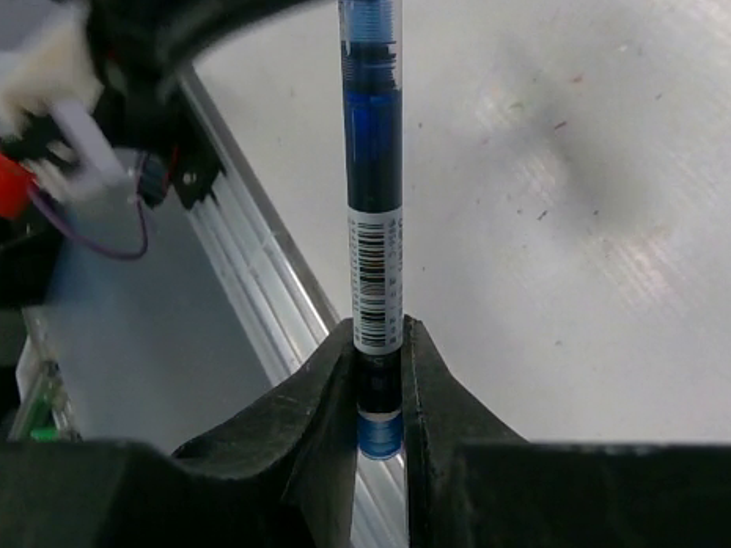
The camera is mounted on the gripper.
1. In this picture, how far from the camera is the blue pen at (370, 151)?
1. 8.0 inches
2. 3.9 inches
2.
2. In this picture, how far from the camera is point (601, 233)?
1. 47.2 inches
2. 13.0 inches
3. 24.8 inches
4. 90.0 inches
2.
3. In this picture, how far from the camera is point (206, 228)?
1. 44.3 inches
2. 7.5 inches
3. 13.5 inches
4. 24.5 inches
4.
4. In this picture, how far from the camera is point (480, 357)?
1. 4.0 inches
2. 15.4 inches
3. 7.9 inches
2.
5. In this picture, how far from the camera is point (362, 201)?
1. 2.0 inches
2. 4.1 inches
2.
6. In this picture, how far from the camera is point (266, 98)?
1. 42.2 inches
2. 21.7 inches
2.
